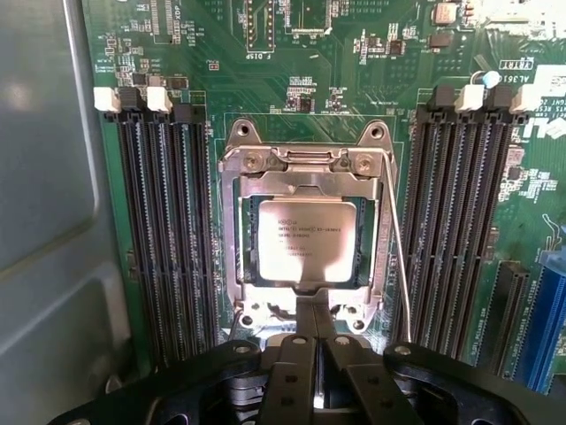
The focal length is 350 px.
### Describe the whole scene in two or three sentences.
A green circuit board fills most of the view, with a metal-framed processor socket holding a silver chip in the middle and banks of long dark memory slots on both sides. A smooth grey surface runs along the left, and a blue slot is at the right edge. A black gripper reaches in from the bottom toward the processor.

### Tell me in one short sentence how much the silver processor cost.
The photo can't show what the processor cost.

### Depth-wise, which is further back, the grey case wall at pixel <44, 177> or the spot at pixel <194, 282>?
The spot at pixel <194, 282> sits farther back.

### Which one is closer up, the spot at pixel <67, 232> or the spot at pixel <210, 203>?
The nearer one is the spot at pixel <67, 232>.

### Compute the depth of the point at pixel <302, 164> in camera coordinates.
That's 5.7 inches.

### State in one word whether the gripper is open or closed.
Closed

